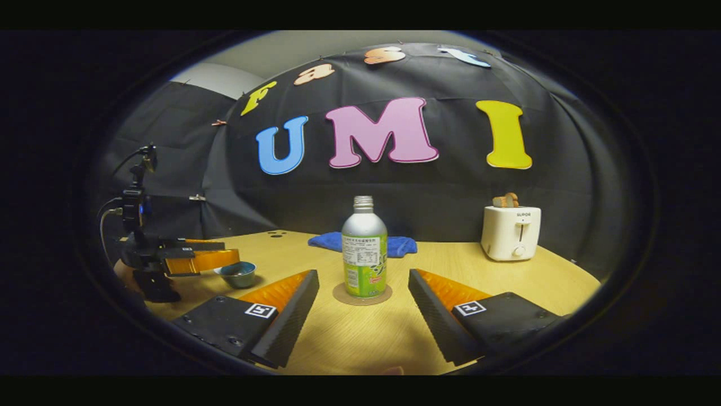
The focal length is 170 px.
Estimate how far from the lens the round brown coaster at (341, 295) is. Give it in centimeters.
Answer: Around 24 centimeters.
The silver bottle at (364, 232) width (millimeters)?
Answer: Close to 58 millimeters.
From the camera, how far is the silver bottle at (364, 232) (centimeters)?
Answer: I'd say 21 centimeters.
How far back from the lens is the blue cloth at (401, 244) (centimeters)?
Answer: Depth: 46 centimeters.
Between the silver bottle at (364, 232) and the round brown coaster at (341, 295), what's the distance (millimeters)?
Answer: 124 millimeters or so.
